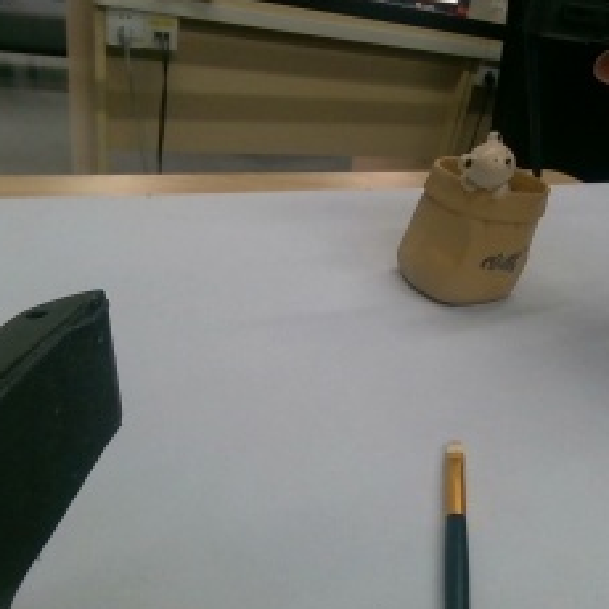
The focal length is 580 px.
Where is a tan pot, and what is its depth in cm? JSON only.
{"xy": [467, 236], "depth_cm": 34.5}
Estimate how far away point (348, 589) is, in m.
0.19
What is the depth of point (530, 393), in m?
0.30
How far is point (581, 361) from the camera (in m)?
0.34
